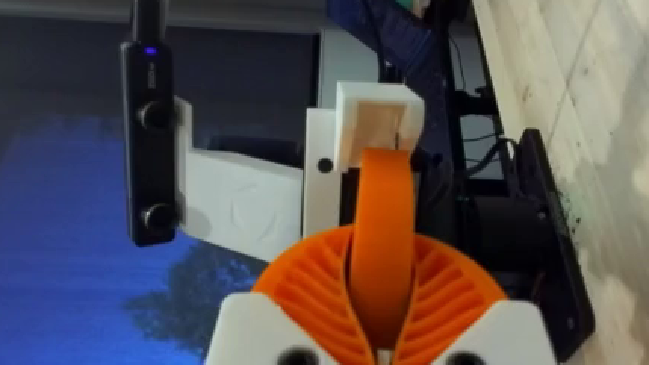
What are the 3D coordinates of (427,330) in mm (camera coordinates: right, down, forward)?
(23, 34, 123)

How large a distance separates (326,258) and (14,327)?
2589 millimetres

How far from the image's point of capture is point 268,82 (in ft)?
10.180

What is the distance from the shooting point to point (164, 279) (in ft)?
8.148

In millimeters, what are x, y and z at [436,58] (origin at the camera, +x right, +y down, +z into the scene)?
(174, -192, 855)

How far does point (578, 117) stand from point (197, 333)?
220.3 cm

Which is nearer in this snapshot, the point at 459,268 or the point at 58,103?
the point at 459,268

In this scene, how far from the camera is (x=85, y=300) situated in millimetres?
2408

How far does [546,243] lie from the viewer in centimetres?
42.2

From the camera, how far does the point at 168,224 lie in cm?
36.3

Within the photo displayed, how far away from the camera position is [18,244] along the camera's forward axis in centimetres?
254.3

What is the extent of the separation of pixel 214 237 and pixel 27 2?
3.426 meters

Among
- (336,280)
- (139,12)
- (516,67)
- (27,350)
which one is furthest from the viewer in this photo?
(27,350)

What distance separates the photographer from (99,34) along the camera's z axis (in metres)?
3.258

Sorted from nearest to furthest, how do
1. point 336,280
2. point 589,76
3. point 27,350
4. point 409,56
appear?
point 336,280 → point 589,76 → point 409,56 → point 27,350

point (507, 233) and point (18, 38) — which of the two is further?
point (18, 38)

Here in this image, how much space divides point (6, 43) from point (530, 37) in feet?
11.022

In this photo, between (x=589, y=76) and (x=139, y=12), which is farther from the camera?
(x=589, y=76)

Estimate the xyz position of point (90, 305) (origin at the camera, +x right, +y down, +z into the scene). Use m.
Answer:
(-0.988, 0.522, 2.396)

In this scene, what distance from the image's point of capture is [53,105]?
298.5 centimetres

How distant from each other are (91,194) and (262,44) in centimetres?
124.1

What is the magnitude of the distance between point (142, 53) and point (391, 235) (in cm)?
23.0

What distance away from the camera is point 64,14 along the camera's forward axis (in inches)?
129.40
